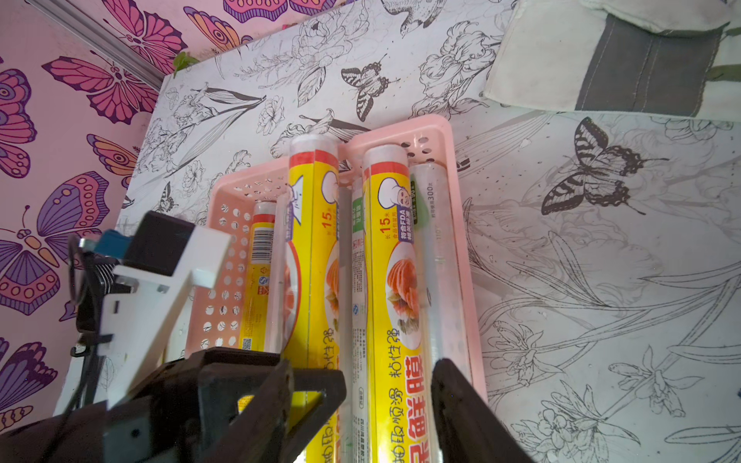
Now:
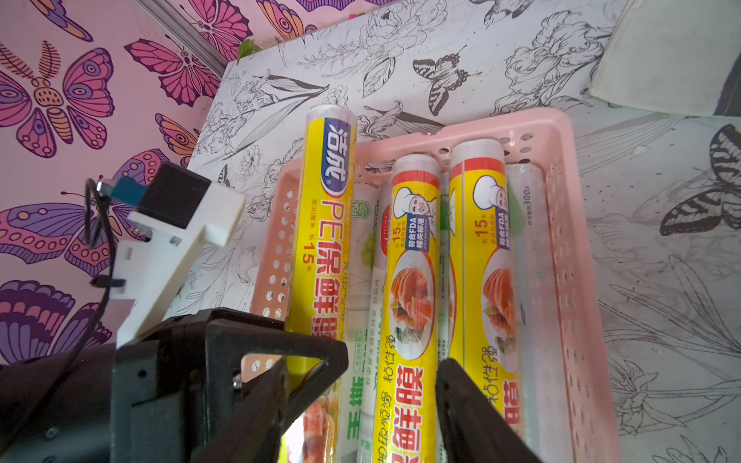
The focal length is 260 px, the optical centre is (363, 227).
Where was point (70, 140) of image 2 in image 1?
out of view
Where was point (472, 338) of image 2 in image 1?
[379, 323]
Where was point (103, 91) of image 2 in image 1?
[21, 115]
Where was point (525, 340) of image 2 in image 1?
[432, 319]
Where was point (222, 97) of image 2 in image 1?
[161, 113]
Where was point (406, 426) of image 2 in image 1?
hidden
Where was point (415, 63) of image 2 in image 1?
[343, 71]
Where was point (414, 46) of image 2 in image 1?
[342, 55]
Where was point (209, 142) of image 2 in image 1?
[149, 160]
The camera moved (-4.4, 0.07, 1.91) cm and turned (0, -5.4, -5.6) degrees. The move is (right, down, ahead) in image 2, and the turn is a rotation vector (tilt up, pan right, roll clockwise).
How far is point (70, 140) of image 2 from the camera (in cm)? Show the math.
Match in image 1: out of view, so can't triangulate
Depth by eye ~ 46.3 cm
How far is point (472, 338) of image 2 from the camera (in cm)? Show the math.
Match in image 1: (379, 323)
Lens distortion: small, but non-square pixels can throw off triangulation
Depth by eye ~ 15.6 cm
